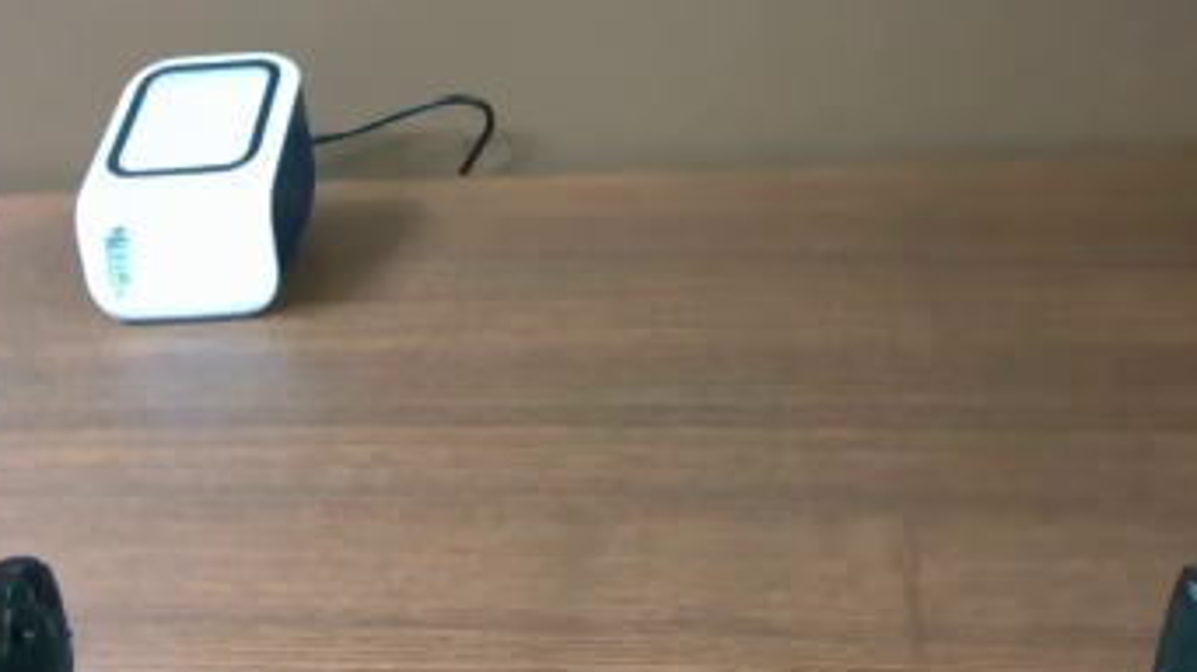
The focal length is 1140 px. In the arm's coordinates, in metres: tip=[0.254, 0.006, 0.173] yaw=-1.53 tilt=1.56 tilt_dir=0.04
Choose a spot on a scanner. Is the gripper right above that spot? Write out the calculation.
Scanner: at (190, 187)
Spot straight below the gripper: below the picture
Gap right in the picture ≈ -0.195 m
Gap up in the picture ≈ 0.381 m
Picture right, in the arm's axes = (cos(yaw), sin(yaw)) = (cos(-1.53), sin(-1.53)) = (0.041, -0.999)
Picture up, in the arm's axes = (-sin(yaw), cos(yaw)) = (0.999, 0.041)
Move = gap right × picture right + gap up × picture up = -0.195 × (0.041, -0.999) + 0.381 × (0.999, 0.041) = (0.373, 0.210) m
Target = tip + move = (0.254, 0.006) + (0.373, 0.210) = (0.627, 0.216) m
Length of the move = √(0.373² + 0.210²) = 0.428 m
Lined up (within 0.02 m)? 0.428 ≥ 0.02, so no
